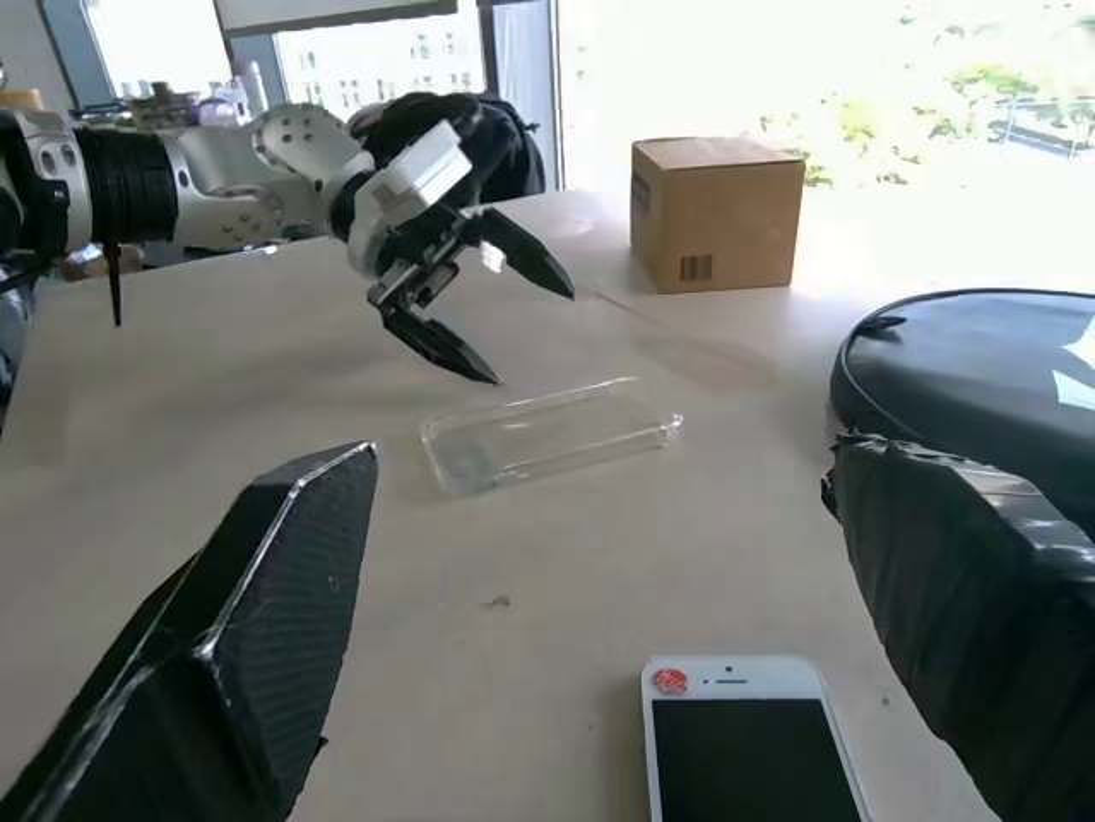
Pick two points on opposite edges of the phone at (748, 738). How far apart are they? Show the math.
Physical size: about 5.8 cm
Edges: (644, 738), (840, 738)
Size in the image = 840 - 644 = 196 px
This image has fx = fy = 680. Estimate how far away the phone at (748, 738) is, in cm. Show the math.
Distance from the camera = focal length * physical size / size in the image = 680 * 5.8 / 196 = 20.1 cm
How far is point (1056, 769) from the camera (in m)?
0.061
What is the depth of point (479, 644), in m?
0.240
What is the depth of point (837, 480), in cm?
10.0
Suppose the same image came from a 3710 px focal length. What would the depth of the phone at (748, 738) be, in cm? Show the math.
Distance from the camera = focal length * physical size / size in the image = 3710 * 5.8 / 196 = 109.8 cm
